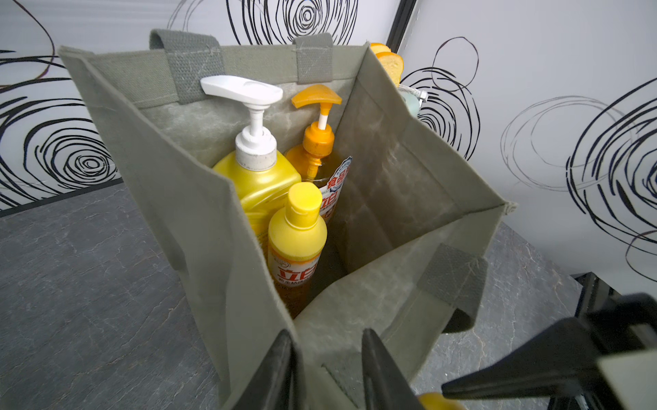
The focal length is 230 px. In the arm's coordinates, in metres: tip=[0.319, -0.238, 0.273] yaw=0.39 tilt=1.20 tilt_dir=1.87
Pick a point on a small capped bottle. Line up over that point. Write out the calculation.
Small capped bottle: at (296, 234)
Where the gripper would land: (281, 393)
Offset right in the image ~ -0.011 m, ignoring height (the point only appears right of the landing spot because of the viewpoint)
Offset up in the image ~ 0.086 m
Image right, in the arm's axes = (cos(yaw), sin(yaw)) = (cos(0.39), sin(0.39)) = (0.925, 0.380)
Image up, in the arm's axes = (-sin(yaw), cos(yaw)) = (-0.380, 0.925)
Move = offset right * image right + offset up * image up = -0.011 * (0.925, 0.380) + 0.086 * (-0.380, 0.925) = (-0.043, 0.075) m
New position = tip + move = (0.319, -0.238) + (-0.043, 0.075) = (0.276, -0.163) m
Distance to move = sqrt((-0.043)**2 + 0.075**2) = 0.086 m
Already lined up (within 0.02 m)? 0.086 >= 0.02, so no
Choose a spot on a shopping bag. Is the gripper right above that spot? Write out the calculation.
Shopping bag: at (409, 198)
Where the gripper would land: (281, 393)
Offset right in the image ~ 0.099 m
Offset up in the image ~ 0.136 m
Image right, in the arm's axes = (cos(yaw), sin(yaw)) = (cos(0.39), sin(0.39)) = (0.925, 0.380)
Image up, in the arm's axes = (-sin(yaw), cos(yaw)) = (-0.380, 0.925)
Move = offset right * image right + offset up * image up = 0.099 * (0.925, 0.380) + 0.136 * (-0.380, 0.925) = (0.040, 0.163) m
New position = tip + move = (0.319, -0.238) + (0.040, 0.163) = (0.359, -0.075) m
Distance to move = sqrt(0.040**2 + 0.163**2) = 0.168 m
Lined up (within 0.02 m)? 0.168 >= 0.02, so no
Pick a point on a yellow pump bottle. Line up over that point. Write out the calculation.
Yellow pump bottle: at (259, 177)
Where the gripper would land: (281, 393)
Offset right in the image ~ -0.050 m
Offset up in the image ~ 0.130 m
Image right, in the arm's axes = (cos(yaw), sin(yaw)) = (cos(0.39), sin(0.39)) = (0.925, 0.380)
Image up, in the arm's axes = (-sin(yaw), cos(yaw)) = (-0.380, 0.925)
Move = offset right * image right + offset up * image up = -0.050 * (0.925, 0.380) + 0.130 * (-0.380, 0.925) = (-0.096, 0.101) m
New position = tip + move = (0.319, -0.238) + (-0.096, 0.101) = (0.223, -0.137) m
Distance to move = sqrt((-0.096)**2 + 0.101**2) = 0.139 m
Already lined up (within 0.02 m)? 0.139 >= 0.02, so no
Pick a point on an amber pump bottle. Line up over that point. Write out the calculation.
Amber pump bottle: at (316, 149)
Where the gripper would land: (281, 393)
Offset right in the image ~ 0.002 m
Offset up in the image ~ 0.194 m
Image right, in the arm's axes = (cos(yaw), sin(yaw)) = (cos(0.39), sin(0.39)) = (0.925, 0.380)
Image up, in the arm's axes = (-sin(yaw), cos(yaw)) = (-0.380, 0.925)
Move = offset right * image right + offset up * image up = 0.002 * (0.925, 0.380) + 0.194 * (-0.380, 0.925) = (-0.072, 0.180) m
New position = tip + move = (0.319, -0.238) + (-0.072, 0.180) = (0.247, -0.058) m
Distance to move = sqrt((-0.072)**2 + 0.180**2) = 0.194 m
Already lined up (within 0.02 m)? 0.194 >= 0.02, so no
